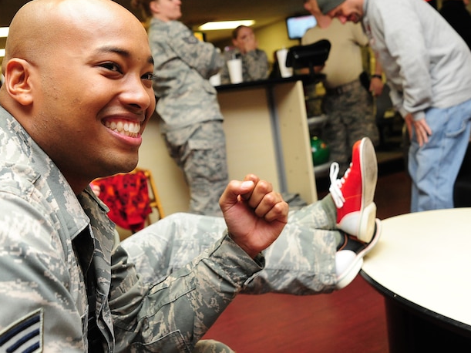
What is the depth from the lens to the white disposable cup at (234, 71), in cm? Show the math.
Opposite edges: (233, 59), (237, 83)
Actual size across the view ≈ 16.4 cm
Size in the image = √((237 - 233)² + (83 - 59)²) = 24 px
Focal length ≈ 480 px
Distance = focal length · actual size / size in the image = 480 · 16.4 / 24 = 328.0 cm
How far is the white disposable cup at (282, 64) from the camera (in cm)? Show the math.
Opposite edges: (281, 48), (288, 77)
Actual size across the view ≈ 20.7 cm
Size in the image = √((288 - 281)² + (77 - 48)²) = 30 px
Distance = focal length · actual size / size in the image = 480 · 20.7 / 30 = 331.2 cm
